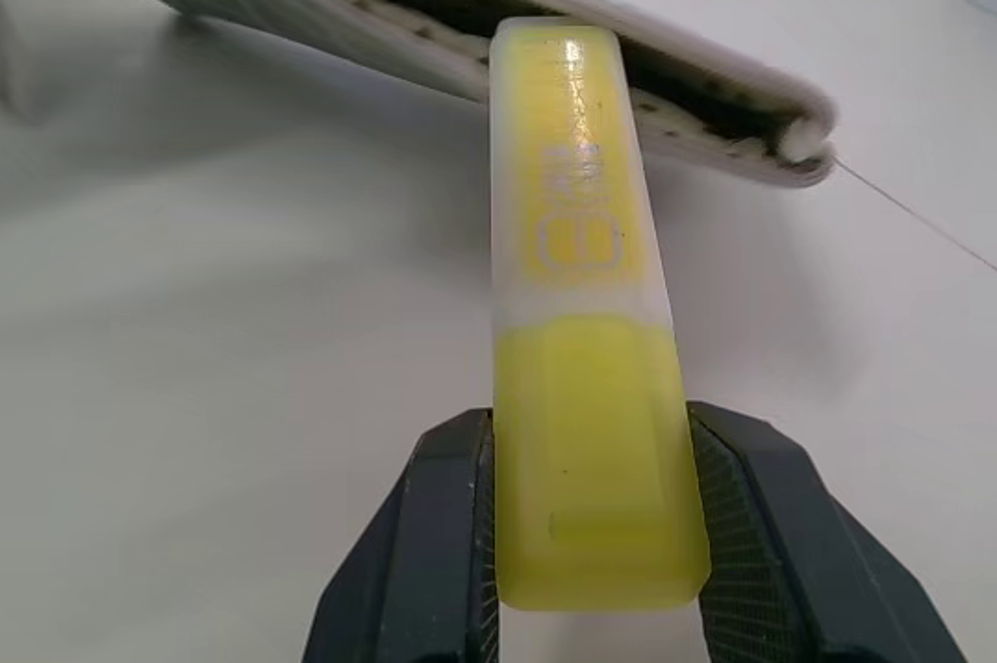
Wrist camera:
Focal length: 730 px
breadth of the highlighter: 24 mm.
